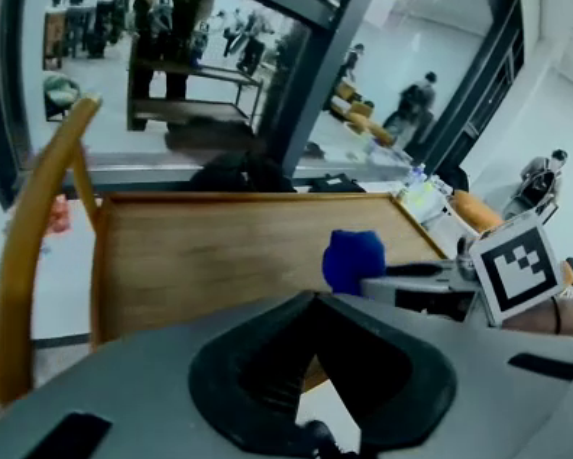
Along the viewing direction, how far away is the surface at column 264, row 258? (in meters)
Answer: About 0.326m
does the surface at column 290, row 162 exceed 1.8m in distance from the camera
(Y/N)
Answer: N
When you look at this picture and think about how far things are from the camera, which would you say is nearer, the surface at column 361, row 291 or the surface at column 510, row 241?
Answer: The surface at column 510, row 241
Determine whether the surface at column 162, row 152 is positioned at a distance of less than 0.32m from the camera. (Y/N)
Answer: N
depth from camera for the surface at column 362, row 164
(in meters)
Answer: About 1.397m
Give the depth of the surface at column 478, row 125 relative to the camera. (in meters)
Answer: About 1.649m
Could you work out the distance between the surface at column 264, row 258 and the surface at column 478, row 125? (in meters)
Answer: About 2.707m
